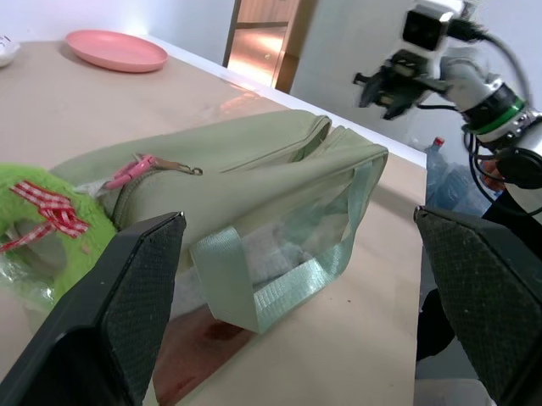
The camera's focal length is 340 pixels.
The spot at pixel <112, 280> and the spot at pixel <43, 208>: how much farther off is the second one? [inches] 2.3 in
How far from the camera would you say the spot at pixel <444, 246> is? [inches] 3.4 in
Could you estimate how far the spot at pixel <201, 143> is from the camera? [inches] 7.7 in
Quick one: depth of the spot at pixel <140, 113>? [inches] 20.2 in
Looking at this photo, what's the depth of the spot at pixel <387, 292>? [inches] 13.9 in
